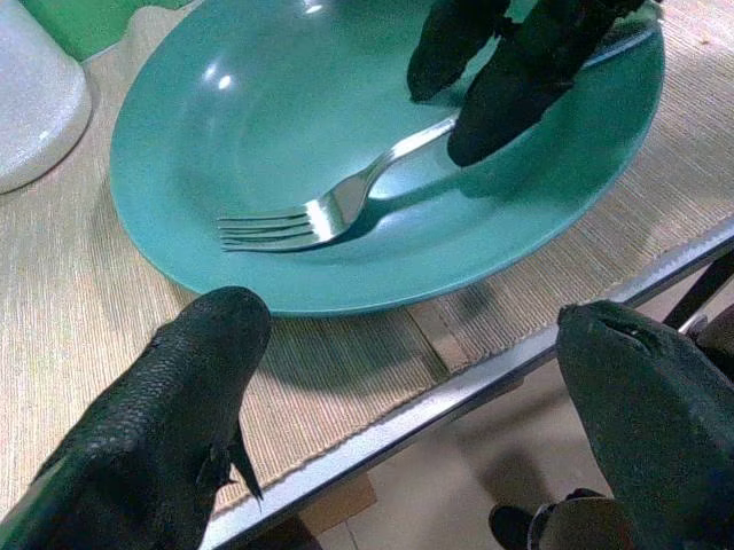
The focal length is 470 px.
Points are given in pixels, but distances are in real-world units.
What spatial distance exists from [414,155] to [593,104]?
6.7 centimetres

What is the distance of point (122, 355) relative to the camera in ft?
0.624

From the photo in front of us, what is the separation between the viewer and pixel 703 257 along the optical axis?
0.150 meters

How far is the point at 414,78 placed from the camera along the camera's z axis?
18.7cm

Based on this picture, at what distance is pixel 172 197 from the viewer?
19.5 cm

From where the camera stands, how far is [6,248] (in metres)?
0.239

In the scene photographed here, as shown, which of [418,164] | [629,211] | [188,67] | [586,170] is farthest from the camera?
[188,67]

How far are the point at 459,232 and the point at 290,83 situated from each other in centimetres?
12.9

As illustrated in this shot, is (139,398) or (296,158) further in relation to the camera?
(296,158)

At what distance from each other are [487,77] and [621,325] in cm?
9.6

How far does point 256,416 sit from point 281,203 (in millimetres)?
89

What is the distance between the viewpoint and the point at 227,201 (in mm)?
202

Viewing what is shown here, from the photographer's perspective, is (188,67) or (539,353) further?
(188,67)

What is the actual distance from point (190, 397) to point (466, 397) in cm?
10.3

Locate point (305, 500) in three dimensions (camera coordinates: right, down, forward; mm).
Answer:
(-21, 73, 150)

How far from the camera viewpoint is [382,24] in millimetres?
229

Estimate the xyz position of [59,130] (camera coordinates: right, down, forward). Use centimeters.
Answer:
(-17.4, -8.2, 25.8)

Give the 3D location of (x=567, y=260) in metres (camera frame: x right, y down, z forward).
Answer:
(0.069, -0.006, 0.162)

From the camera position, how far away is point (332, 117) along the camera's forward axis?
216 millimetres

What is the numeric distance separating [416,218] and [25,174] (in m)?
0.226

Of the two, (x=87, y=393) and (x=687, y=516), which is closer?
(x=687, y=516)

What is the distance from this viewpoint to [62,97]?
260mm

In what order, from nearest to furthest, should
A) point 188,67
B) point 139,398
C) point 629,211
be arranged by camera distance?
point 139,398, point 629,211, point 188,67
